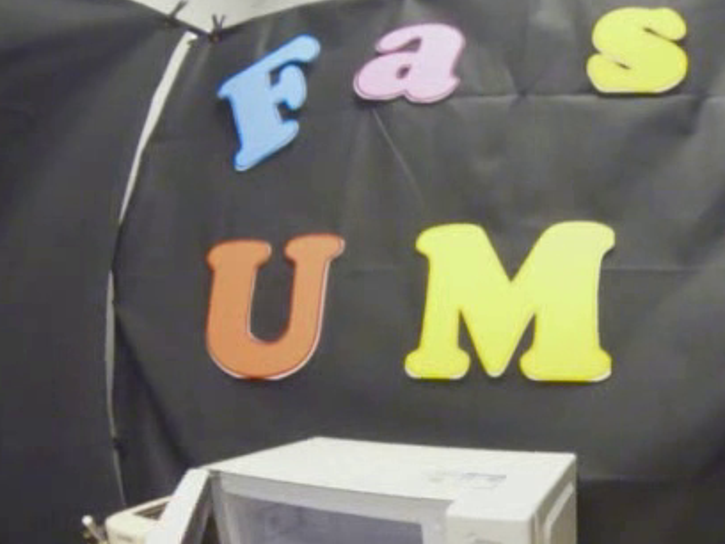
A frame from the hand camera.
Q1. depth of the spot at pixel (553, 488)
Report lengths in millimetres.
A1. 554 millimetres

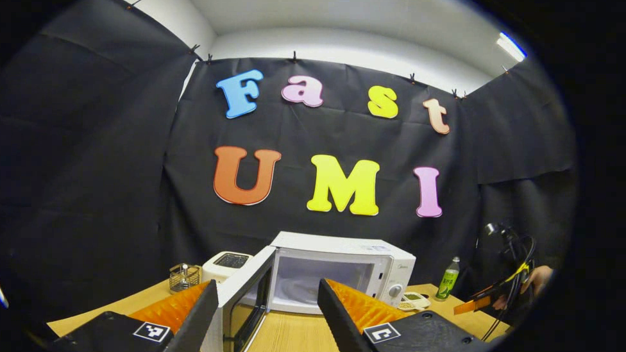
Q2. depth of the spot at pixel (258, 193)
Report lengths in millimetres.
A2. 869 millimetres

